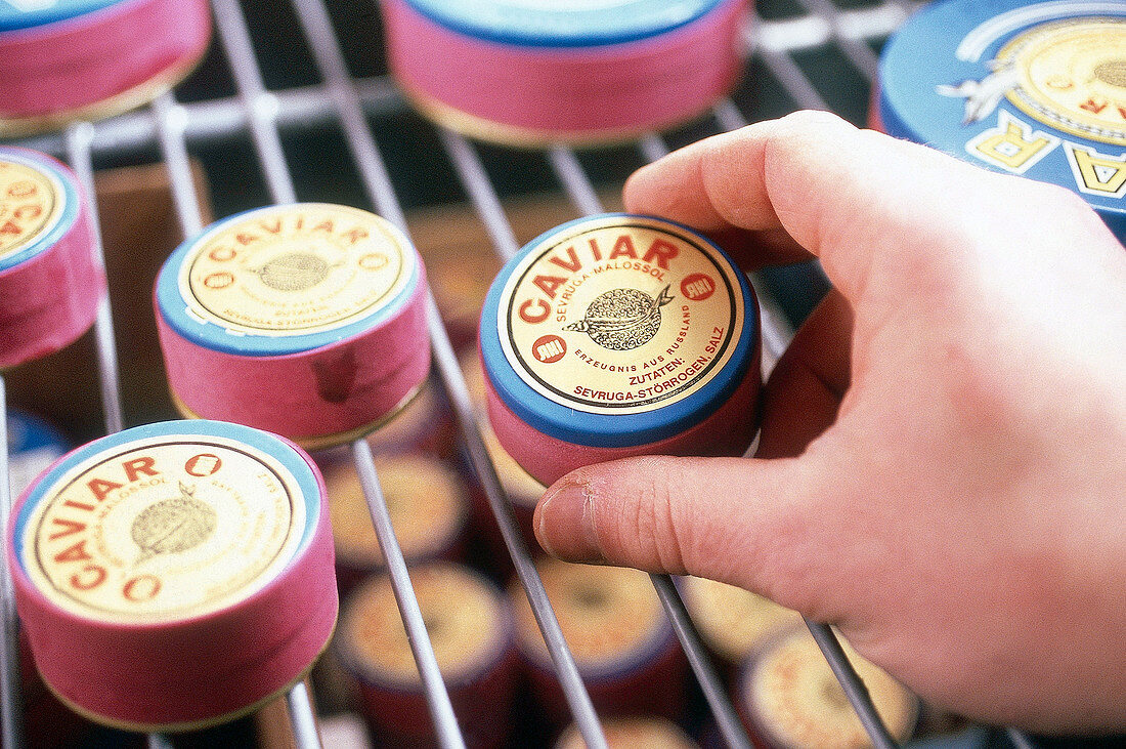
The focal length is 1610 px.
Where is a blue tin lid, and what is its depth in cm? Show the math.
Pixel: (167, 519)
Opposite edges: (13, 548), (319, 490)
Size in pixels = sqrt((319 - 13)**2 + (548 - 490)**2) = 311 px
True size ~ 6.2 cm
Depth = focal length * true size / size in pixels = 1610 * 6.2 / 311 = 32.1 cm
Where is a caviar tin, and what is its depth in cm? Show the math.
Pixel: (620, 347)
Opposite edges: (483, 361), (758, 331)
Size in pixels = sqrt((758 - 483)**2 + (361 - 331)**2) = 277 px
True size ~ 6.0 cm
Depth = focal length * true size / size in pixels = 1610 * 6.0 / 277 = 34.9 cm
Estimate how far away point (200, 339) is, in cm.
35.2
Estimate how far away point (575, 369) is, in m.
0.34
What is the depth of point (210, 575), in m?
0.31
